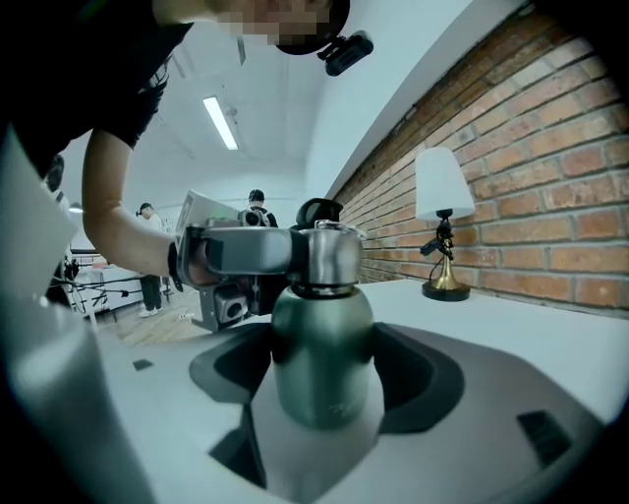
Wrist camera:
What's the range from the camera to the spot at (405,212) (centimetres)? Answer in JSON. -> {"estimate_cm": 59.8}
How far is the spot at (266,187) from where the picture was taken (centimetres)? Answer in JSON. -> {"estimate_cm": 352.4}
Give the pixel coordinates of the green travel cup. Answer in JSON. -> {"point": [321, 353]}
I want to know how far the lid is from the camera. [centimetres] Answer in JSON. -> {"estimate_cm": 8.7}
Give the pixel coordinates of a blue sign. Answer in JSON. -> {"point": null}
